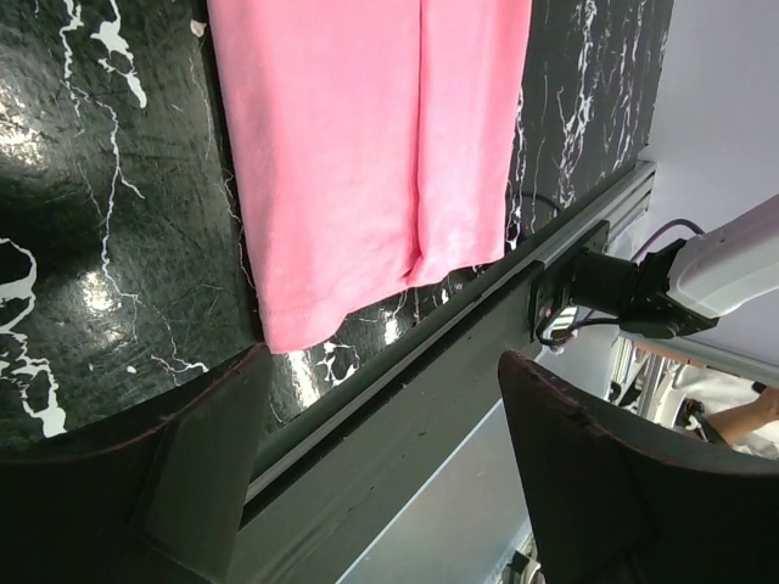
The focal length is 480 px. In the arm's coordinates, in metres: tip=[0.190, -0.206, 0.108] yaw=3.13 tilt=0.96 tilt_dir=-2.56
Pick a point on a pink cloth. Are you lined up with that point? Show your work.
Pink cloth: at (371, 110)
Spot straight below the gripper: (216, 283)
Error right in the image ≈ 0.090 m
Error up in the image ≈ 0.071 m
Image right, in the arm's axes = (cos(yaw), sin(yaw)) = (cos(3.13), sin(3.13)) = (-1.000, 0.012)
Image up, in the arm's axes = (-sin(yaw), cos(yaw)) = (-0.012, -1.000)
Move = error right · image right + error up · image up = 0.090 · (-1.000, 0.012) + 0.071 · (-0.012, -1.000) = (-0.091, -0.070) m
Target = tip + move = (0.190, -0.206) + (-0.091, -0.070) = (0.099, -0.276) m
Length of the move = √((-0.091)² + (-0.070)²) = 0.115 m
Lined up (within 0.02 m)? 0.115 ≥ 0.02, so no
